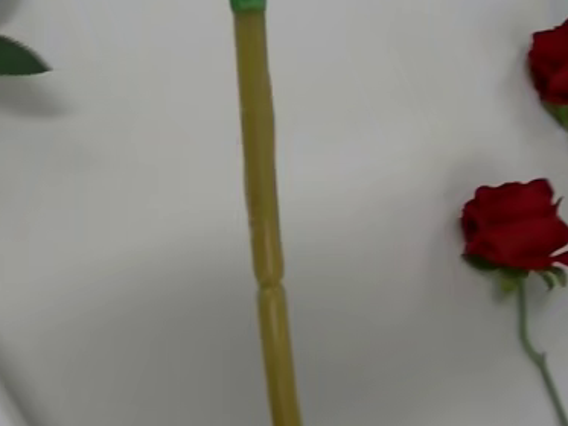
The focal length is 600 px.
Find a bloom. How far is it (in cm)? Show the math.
Position in the image: (527, 227)
Opposite edges: (464, 235), (562, 222)
Span in pixels = √((562 − 464)² + (235 − 222)²) = 99 px
True span ≈ 7.2 cm
Distance = focal length × true span ÷ span in pixels = 600 × 7.2 ÷ 99 = 43.6 cm
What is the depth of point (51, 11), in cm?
36.5
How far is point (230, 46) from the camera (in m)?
0.42
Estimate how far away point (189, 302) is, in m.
0.36
